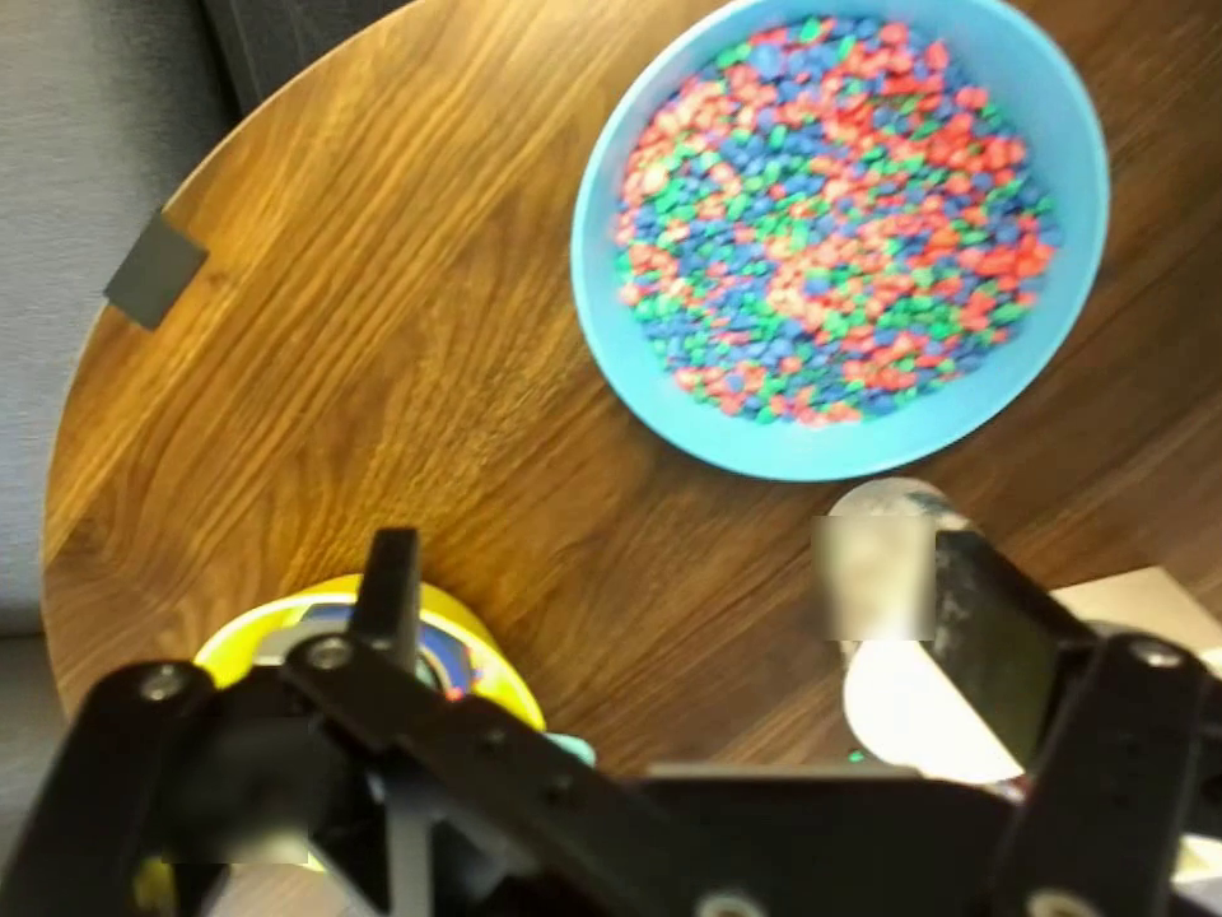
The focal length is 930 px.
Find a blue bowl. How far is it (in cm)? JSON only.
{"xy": [1003, 49], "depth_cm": 30.1}
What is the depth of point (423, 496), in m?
0.46
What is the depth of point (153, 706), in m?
0.10
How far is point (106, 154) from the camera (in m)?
1.05
